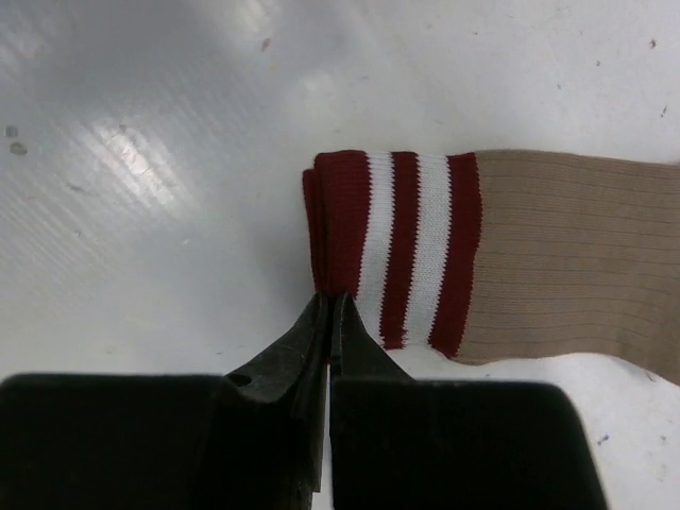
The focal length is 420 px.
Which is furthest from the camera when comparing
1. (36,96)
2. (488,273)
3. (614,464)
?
(614,464)

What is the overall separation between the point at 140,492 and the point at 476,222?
0.143 m

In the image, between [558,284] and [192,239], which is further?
[558,284]

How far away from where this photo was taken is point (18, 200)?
0.133 metres

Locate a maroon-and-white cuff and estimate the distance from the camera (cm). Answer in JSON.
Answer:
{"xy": [393, 244], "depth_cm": 15.0}

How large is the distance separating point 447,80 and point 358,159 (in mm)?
43

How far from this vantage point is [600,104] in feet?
0.516

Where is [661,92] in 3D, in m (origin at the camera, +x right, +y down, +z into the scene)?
(0.121, -0.062, 0.160)

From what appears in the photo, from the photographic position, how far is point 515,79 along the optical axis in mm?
150

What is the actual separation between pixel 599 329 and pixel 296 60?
16.2 cm

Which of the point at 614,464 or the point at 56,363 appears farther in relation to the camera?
the point at 614,464

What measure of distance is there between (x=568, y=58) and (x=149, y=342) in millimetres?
185

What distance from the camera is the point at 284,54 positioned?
5.35 inches

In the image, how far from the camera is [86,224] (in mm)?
138

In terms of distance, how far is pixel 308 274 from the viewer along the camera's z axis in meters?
0.154

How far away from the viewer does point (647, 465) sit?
204 mm

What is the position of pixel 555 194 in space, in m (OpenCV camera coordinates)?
(0.079, -0.022, 0.159)

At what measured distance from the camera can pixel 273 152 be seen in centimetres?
14.2
